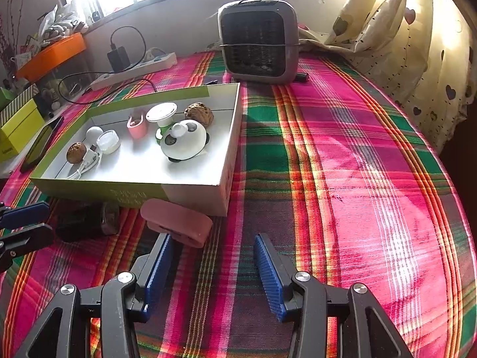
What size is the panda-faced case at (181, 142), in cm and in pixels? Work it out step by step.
True size ≈ 4.5 cm
Endpoints: (165, 155), (202, 125)
Size in the image = sqrt((202 - 165)^2 + (155 - 125)^2) = 48 px
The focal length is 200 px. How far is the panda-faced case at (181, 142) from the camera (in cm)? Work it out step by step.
Depth = focal length * true size / size in the image = 200 * 4.5 / 48 = 18.8 cm
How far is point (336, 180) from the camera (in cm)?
14.3
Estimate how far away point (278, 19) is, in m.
0.179
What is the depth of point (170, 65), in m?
0.420
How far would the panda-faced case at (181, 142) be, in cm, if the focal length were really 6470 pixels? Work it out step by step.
Depth = focal length * true size / size in the image = 6470 * 4.5 / 48 = 606.6 cm
